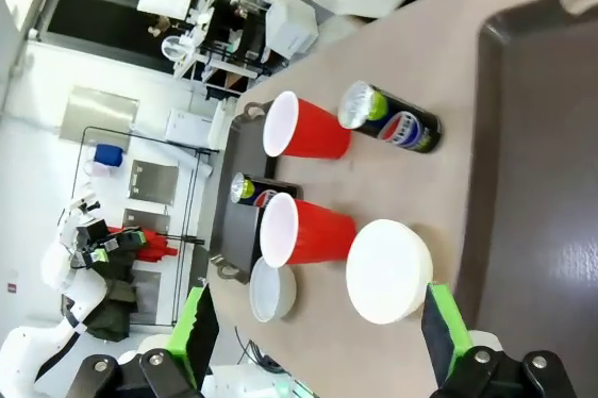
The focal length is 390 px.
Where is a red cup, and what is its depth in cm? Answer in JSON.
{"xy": [300, 129], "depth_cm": 51.9}
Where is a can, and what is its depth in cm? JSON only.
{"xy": [370, 111], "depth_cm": 36.5}
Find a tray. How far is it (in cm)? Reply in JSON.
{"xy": [558, 237], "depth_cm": 28.0}
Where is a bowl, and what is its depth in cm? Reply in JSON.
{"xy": [271, 285], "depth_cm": 62.7}
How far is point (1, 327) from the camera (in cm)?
334.3
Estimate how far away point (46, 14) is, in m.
3.881
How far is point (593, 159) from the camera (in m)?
0.262
